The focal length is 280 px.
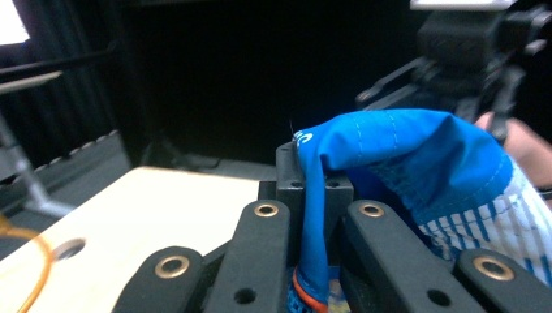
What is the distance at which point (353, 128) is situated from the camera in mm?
84

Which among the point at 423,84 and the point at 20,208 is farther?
the point at 20,208

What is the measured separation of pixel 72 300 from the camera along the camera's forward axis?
366 mm

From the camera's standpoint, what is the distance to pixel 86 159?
81.43 inches

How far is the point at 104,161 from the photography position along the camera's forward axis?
6.661 ft

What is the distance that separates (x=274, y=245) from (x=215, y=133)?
5.104 feet

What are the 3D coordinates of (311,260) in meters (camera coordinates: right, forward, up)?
(0.010, 0.079, -0.029)

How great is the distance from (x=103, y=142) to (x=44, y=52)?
2.546 ft

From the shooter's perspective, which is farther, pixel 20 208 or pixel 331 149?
pixel 20 208

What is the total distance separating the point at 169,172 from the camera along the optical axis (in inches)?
25.32

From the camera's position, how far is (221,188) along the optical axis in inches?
22.56

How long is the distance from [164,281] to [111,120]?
8.663 feet

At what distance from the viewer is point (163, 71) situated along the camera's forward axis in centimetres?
143.4

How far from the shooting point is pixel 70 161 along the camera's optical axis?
6.799ft

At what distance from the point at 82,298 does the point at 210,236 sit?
0.595 feet

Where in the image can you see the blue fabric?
(405, 157)

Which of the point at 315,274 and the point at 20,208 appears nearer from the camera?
the point at 315,274

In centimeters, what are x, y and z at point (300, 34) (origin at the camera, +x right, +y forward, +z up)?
(10.1, 113.2, 48.9)
